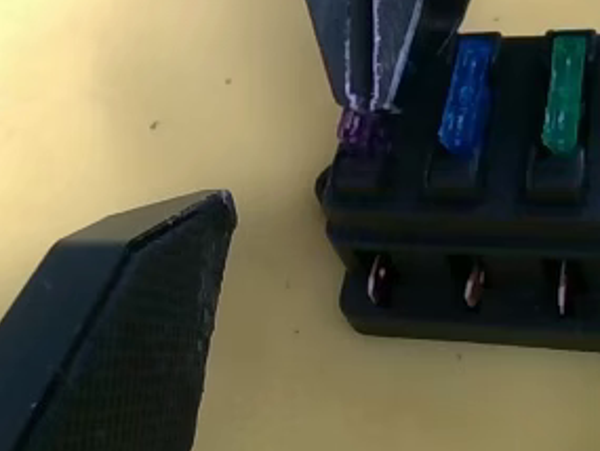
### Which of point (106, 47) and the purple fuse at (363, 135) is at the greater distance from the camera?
point (106, 47)

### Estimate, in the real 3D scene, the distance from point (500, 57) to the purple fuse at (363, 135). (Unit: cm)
2.4 cm

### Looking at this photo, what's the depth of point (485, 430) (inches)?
4.9 in

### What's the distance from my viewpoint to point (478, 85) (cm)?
11.4 cm

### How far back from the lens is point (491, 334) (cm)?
12.3 cm

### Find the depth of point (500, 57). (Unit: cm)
12.0 cm

